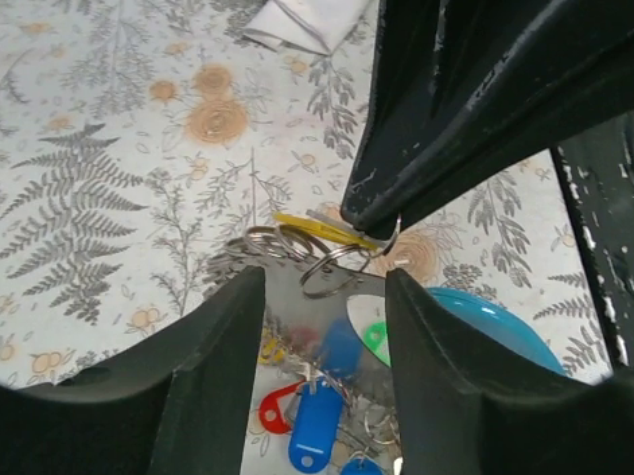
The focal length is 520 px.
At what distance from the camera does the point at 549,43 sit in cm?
9.2

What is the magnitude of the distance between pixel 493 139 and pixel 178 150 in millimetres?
296

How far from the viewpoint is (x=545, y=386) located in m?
0.07

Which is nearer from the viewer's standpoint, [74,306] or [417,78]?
[417,78]

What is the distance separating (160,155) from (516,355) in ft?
1.08

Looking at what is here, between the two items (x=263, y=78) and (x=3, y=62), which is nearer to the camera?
(x=263, y=78)

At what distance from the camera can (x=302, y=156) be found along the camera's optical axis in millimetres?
362

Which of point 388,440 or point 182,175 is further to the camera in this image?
point 182,175

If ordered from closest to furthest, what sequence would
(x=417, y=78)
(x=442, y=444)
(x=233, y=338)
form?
(x=442, y=444) → (x=233, y=338) → (x=417, y=78)

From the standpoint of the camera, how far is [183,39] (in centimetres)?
42.3

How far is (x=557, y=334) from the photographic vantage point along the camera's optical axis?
294mm

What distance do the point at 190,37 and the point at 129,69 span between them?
5.6 cm

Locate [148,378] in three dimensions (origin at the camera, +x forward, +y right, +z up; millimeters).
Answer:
(75, -24, -20)

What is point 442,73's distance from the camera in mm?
118

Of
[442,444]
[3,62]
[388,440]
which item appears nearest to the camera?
[442,444]

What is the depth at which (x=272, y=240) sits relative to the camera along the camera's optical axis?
155mm

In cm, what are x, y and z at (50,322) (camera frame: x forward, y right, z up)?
(32.0, -16.0, -5.1)

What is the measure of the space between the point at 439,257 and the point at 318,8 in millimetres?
230

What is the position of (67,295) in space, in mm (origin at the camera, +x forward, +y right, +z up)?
(327, -153, -35)

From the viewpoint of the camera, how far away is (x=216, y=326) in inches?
3.95

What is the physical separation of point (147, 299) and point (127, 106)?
0.522 ft

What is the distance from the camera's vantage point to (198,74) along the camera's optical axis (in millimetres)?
404

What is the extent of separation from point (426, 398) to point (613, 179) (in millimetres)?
310
